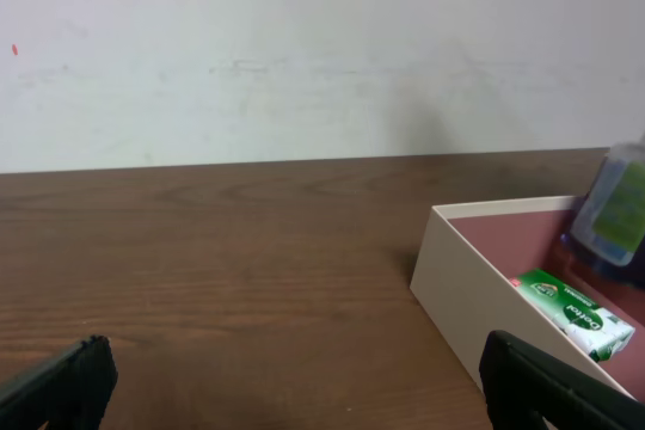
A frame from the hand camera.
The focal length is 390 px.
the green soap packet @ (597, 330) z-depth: 11.2 inches
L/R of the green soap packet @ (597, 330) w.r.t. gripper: right
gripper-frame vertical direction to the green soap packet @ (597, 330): down
